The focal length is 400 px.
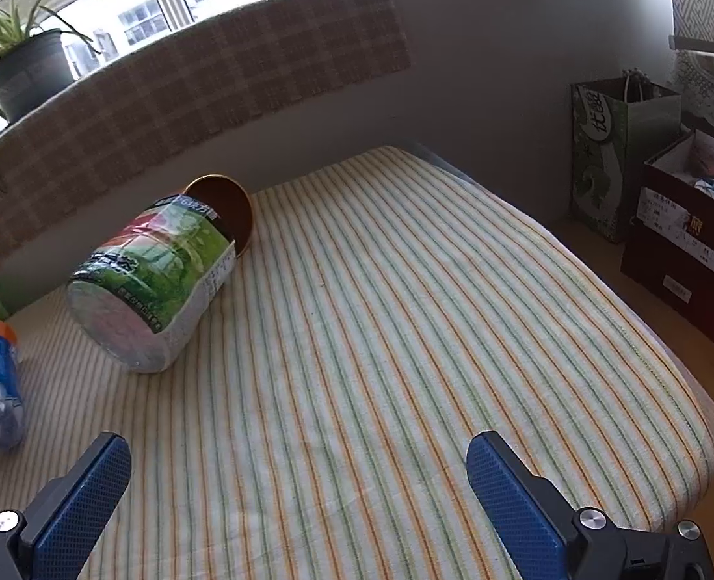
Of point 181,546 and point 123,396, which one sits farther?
point 123,396

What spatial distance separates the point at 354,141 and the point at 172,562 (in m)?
0.448

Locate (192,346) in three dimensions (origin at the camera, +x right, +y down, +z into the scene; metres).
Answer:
(-0.107, 0.036, 0.246)

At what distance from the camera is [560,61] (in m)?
0.487

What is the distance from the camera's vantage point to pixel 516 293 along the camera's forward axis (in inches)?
8.69

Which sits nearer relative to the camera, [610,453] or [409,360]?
[610,453]

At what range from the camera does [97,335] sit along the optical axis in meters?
0.217

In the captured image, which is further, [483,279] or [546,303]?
[483,279]

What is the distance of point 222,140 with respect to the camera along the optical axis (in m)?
0.403

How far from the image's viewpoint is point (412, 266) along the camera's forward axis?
0.258m

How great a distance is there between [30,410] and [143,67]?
0.346 metres

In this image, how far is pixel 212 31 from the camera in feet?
1.090

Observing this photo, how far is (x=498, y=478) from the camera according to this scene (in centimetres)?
8.7

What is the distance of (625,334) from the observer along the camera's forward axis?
0.585 ft

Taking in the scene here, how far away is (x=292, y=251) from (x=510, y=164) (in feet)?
1.362

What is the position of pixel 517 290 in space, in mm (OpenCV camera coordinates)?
(95, -1, 222)

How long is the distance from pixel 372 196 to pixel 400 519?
0.863 ft

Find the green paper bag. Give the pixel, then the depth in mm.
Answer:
(616, 159), 498 mm
